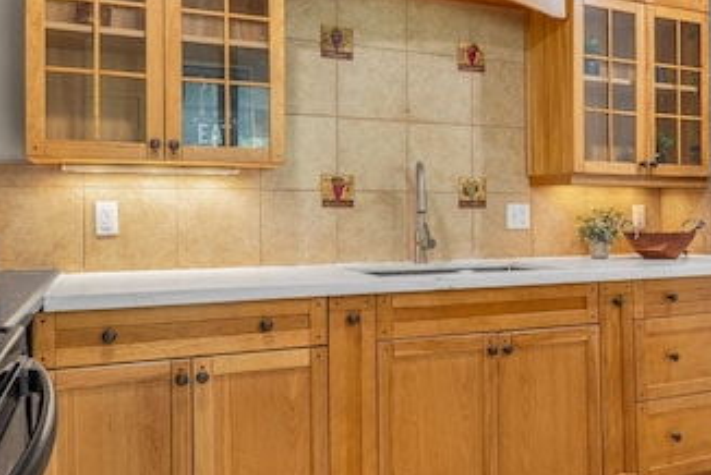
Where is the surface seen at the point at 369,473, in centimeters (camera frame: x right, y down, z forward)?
(5, 72, 213)

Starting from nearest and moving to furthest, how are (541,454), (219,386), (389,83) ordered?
1. (219,386)
2. (541,454)
3. (389,83)

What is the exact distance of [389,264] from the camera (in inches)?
108

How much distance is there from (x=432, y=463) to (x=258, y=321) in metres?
0.73

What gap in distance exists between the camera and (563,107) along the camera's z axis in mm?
2839

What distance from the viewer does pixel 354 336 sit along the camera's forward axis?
2.11 m

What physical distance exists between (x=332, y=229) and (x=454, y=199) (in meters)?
0.56

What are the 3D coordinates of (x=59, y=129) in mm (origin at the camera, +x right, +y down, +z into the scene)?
(-894, -331, 2151)

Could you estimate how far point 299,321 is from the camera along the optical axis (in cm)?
206

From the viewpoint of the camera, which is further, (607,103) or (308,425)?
(607,103)

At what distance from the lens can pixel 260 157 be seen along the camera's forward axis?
2.32 meters

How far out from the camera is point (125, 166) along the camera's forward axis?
230cm

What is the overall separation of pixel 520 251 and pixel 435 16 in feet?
3.57

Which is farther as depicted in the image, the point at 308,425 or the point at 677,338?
the point at 677,338

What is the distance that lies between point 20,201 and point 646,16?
2584 millimetres

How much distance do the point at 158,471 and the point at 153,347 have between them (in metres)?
0.33

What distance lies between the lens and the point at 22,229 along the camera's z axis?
2.34m

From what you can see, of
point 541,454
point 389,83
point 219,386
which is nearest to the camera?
point 219,386

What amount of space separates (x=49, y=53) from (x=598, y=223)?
222cm

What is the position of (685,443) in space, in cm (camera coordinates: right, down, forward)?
(125, 78, 256)

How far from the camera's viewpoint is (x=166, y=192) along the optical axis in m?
2.49

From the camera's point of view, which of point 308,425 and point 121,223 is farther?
point 121,223

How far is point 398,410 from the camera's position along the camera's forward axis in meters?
2.16
